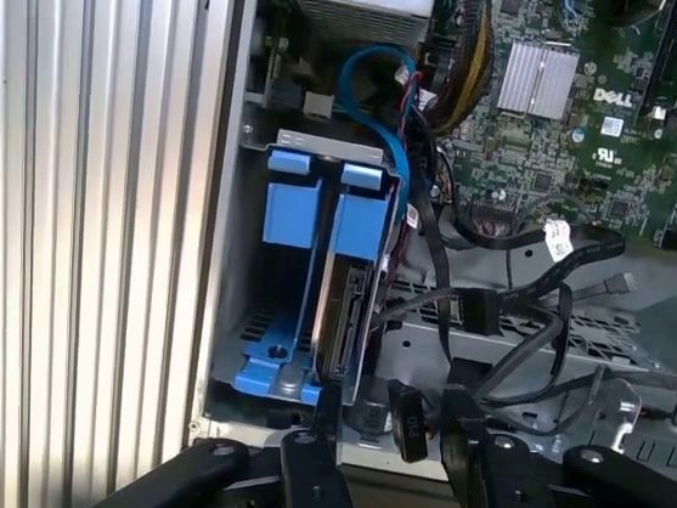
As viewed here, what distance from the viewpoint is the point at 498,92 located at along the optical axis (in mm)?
314

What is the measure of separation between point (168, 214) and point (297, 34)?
0.20 meters

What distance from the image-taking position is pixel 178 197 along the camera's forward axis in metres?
0.37

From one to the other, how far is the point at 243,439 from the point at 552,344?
184mm

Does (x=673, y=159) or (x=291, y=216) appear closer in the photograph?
(x=291, y=216)

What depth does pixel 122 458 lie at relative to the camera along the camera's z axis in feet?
1.42

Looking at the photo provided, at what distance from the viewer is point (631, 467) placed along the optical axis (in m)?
0.10

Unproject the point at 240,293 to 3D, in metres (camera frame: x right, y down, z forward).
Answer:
(-0.055, 0.022, 0.269)

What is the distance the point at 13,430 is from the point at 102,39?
0.34m

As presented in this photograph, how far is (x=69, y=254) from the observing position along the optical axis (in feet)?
1.27

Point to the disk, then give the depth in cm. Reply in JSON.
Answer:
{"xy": [342, 325], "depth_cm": 22.4}

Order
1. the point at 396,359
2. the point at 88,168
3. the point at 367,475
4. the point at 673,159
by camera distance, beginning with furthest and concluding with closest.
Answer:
the point at 88,168 → the point at 673,159 → the point at 396,359 → the point at 367,475

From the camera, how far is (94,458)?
43.4 cm

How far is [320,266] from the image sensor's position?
244 mm

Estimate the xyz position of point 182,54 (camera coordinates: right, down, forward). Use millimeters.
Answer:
(-110, -142, 343)

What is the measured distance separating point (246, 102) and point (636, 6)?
21.7 cm

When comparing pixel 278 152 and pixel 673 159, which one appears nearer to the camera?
pixel 278 152

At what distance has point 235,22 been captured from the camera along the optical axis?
17.8 centimetres
